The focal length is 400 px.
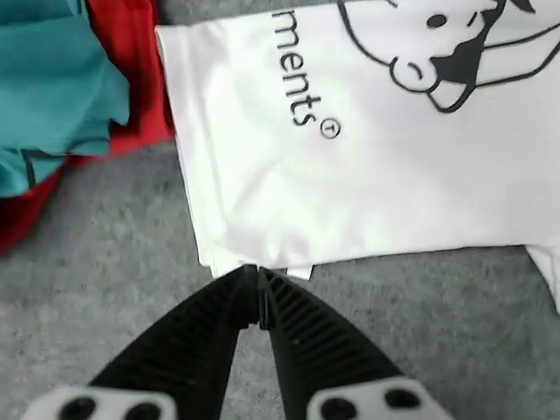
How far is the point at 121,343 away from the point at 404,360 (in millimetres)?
173

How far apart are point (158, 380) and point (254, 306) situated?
1.68 inches

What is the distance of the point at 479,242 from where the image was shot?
0.236 metres

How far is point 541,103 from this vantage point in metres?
0.225

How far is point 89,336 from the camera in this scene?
0.809 ft

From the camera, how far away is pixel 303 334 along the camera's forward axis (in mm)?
99

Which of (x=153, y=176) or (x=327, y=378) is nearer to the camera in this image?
(x=327, y=378)

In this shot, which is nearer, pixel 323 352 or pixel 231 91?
pixel 323 352

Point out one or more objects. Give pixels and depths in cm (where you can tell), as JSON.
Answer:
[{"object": "red shirt", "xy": [131, 78]}, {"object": "teal shirt", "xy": [50, 78], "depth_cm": 15.7}]

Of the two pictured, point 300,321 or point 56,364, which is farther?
point 56,364

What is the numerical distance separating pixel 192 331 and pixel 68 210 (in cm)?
17.6

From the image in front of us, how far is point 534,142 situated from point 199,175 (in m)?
0.190

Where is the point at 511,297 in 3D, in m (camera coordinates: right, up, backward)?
(0.136, -0.051, -0.240)

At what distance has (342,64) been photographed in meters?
0.224

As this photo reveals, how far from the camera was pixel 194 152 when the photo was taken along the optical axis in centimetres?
23.2

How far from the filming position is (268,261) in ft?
0.783

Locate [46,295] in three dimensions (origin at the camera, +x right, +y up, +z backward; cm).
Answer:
(-14.3, -5.2, -24.4)

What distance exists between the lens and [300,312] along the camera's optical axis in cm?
10.8
